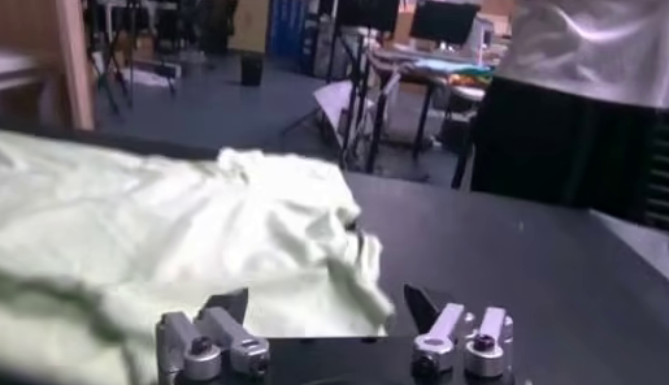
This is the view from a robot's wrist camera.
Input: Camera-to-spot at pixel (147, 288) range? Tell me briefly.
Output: Maybe 295 mm.
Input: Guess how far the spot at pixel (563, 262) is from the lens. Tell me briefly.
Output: Roughly 453 mm.
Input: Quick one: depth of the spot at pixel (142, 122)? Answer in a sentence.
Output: That's 3279 mm.
